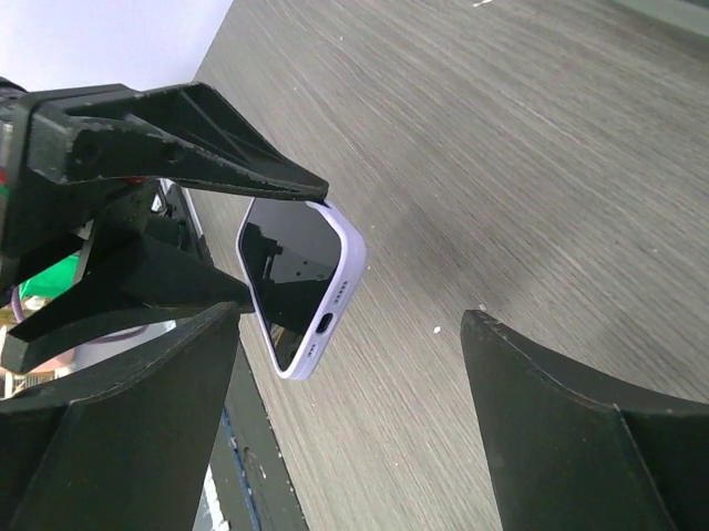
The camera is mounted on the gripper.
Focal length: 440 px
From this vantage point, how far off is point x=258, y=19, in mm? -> about 553 millimeters
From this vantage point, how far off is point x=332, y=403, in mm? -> about 346 millimeters
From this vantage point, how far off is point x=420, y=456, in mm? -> about 284 millimeters
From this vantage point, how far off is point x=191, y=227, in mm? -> about 565 millimeters
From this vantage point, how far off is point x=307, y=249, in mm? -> about 202 millimeters
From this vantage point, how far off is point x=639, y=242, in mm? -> about 219 millimeters
